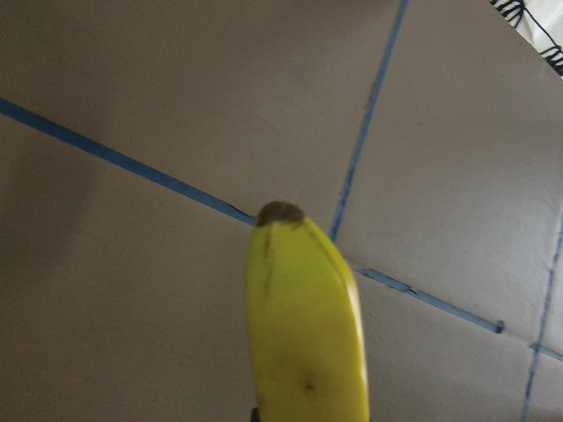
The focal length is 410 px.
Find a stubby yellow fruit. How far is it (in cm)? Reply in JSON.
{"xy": [303, 318], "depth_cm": 12.6}
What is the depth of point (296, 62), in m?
0.402
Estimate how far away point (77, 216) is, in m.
0.314
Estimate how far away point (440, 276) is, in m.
0.500
